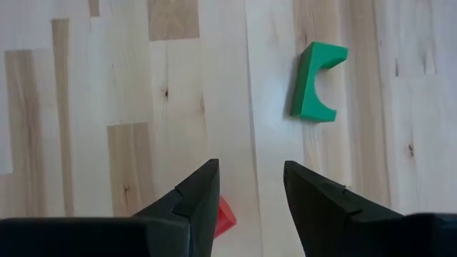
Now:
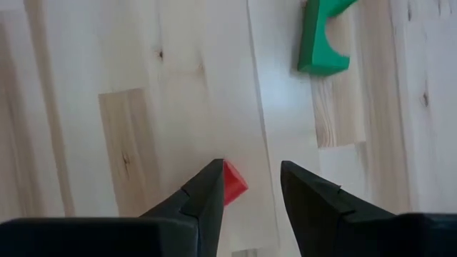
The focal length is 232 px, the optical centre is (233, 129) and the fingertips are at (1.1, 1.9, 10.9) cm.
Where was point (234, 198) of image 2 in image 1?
[221, 233]
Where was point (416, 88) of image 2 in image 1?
[402, 138]
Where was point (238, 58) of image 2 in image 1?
[236, 102]
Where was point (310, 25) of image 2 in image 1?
[302, 78]
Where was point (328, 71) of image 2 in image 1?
[317, 120]
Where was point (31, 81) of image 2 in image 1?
[50, 112]
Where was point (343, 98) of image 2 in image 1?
[332, 143]
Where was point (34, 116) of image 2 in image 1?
[49, 142]
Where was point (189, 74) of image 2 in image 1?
[190, 113]
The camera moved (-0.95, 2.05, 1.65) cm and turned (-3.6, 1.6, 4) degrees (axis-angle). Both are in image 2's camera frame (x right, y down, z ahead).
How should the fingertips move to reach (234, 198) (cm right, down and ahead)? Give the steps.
Match in image 1: (221, 233)
Lens distortion: small
With the camera's turn undone = (221, 233) rotated by (3.6, -1.6, -4) degrees = (222, 217)
Parallax in y = 217 - 198 = 19 px
Pixels from centre = 217 - 129 = 88 px
Depth = (focal length * move down - pixels from centre * move ahead) / parallax = (232 * 2.05 - 88 * 1.65) / 19 = (475.6 - 145.2) / 19 = 330.4 / 19 = 17.4 cm
Right of the camera = (x - centre x) * depth / focal length = (234 - 233) * 17.4 / 232 = 0.1 cm
Down from the camera = (y - centre y) * depth / focal length = (198 - 129) * 17.4 / 232 = 5.2 cm
From the fingertips = (right, down, depth) - fingertips = (0.1, 5.2, 17.4) - (1.1, 1.9, 10.9) = (-1.0, 3.3, 6.5) cm
Between the fingers? no
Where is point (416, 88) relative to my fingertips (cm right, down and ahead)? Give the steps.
Match in image 1: (402, 138)
Lens distortion: small
With the camera's turn undone = (402, 138) rotated by (3.6, -1.6, -4) degrees = (392, 112)
Parallax in x = 392 - 416 = -24 px
Pixels from centre = 392 - 233 = 159 px
Depth = (focal length * move right - pixels from centre * move ahead) / parallax = (232 * (-0.95) - 159 * 1.65) / (-24) = (-220.4 - 262.35) / (-24) = -482.75 / (-24) = 20.1 cm
Right of the camera: about 16.1 cm
Down from the camera: about -3.6 cm
From the fingertips = (right, down, depth) - fingertips = (16.1, -3.6, 20.1) - (1.1, 1.9, 10.9) = (15.0, -5.5, 9.2) cm
Between the fingers? no
